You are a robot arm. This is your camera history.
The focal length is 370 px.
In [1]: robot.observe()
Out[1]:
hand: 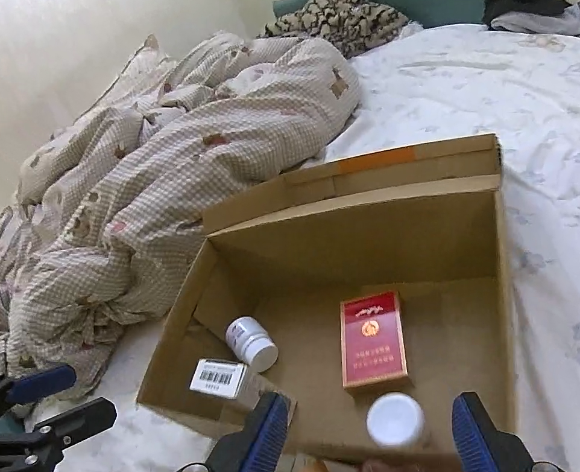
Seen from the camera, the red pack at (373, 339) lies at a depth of 28.7 cm.
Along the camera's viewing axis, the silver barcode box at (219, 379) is 27.2 cm out.
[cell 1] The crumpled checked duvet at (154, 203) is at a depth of 43.4 cm.
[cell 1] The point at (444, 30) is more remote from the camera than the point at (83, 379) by 38.3 cm.
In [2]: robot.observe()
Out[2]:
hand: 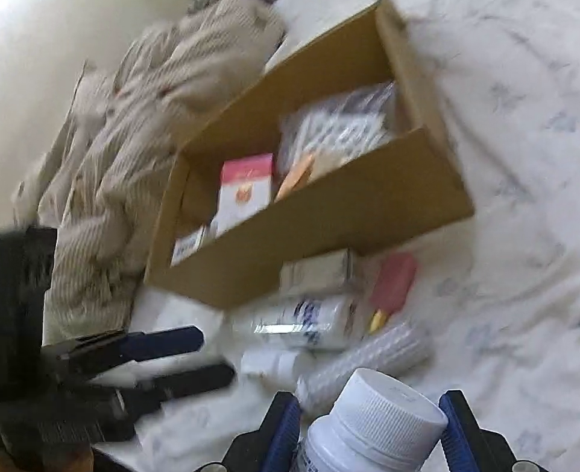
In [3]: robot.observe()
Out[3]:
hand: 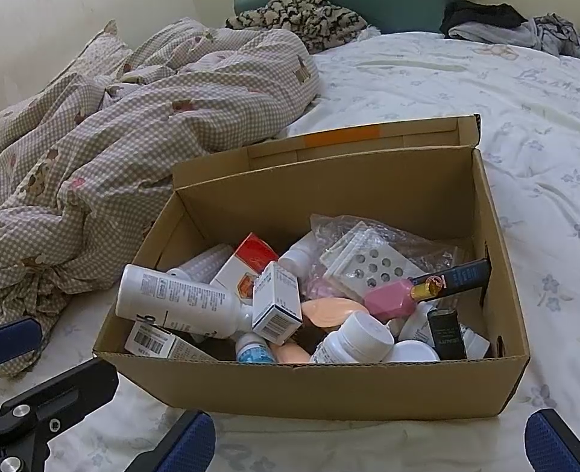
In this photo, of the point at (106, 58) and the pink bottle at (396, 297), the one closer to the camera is the pink bottle at (396, 297).
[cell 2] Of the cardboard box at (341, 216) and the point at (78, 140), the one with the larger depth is the point at (78, 140).
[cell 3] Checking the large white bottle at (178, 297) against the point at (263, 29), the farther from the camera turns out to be the point at (263, 29).
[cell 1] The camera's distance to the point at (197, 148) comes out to 47.9 cm.
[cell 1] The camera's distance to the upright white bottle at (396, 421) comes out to 20.8 cm.
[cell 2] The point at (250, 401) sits 30.0 cm from the camera.
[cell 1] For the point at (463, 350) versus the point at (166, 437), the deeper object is the point at (166, 437).
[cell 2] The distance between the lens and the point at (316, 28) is 61.7 cm.
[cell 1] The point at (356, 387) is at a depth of 27.0 cm.
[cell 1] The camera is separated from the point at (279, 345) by 36.4 cm.
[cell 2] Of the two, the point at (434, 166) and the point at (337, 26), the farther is the point at (337, 26).
